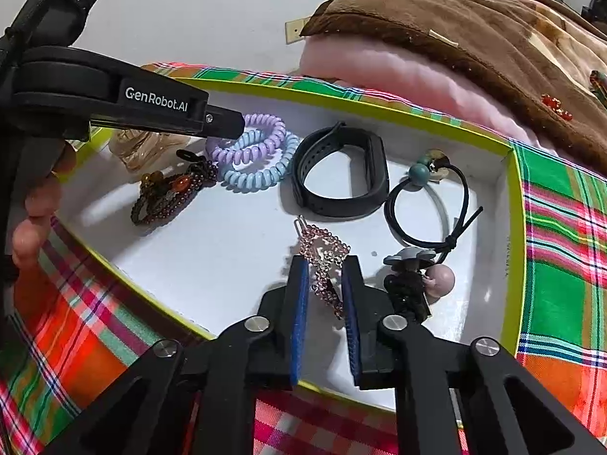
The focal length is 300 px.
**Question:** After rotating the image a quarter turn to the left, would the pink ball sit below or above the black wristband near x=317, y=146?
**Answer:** Above.

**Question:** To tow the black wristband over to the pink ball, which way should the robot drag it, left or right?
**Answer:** Right.

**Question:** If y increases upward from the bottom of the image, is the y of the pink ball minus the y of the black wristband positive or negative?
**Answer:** Negative.

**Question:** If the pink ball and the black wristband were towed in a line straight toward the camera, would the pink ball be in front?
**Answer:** Yes.

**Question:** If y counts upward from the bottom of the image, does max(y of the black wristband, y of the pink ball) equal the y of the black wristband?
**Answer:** Yes.

